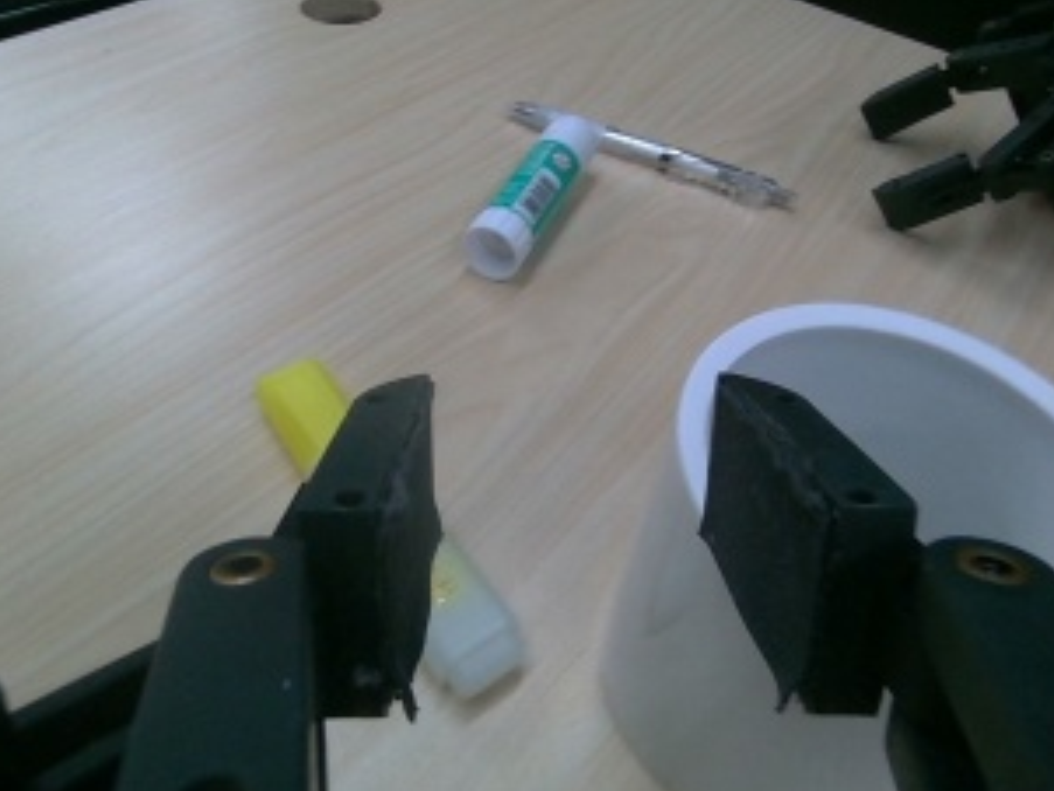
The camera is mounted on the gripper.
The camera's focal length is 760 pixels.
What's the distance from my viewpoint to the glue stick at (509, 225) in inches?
About 11.6 inches
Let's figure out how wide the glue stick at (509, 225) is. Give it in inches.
About 0.9 inches
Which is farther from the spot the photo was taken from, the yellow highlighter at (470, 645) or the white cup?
The yellow highlighter
